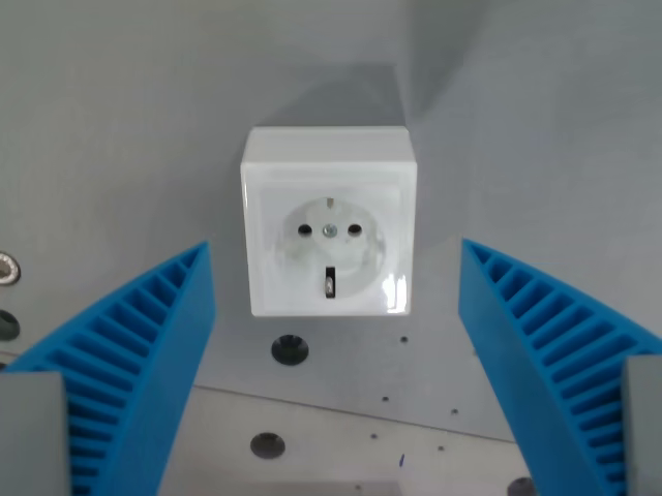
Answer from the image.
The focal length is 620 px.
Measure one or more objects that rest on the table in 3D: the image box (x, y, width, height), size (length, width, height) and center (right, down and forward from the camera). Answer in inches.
1. white power socket: [241, 127, 176, 189]; [2.4, 2.4, 1.9]; [0.0, -0.5, 9.6] in

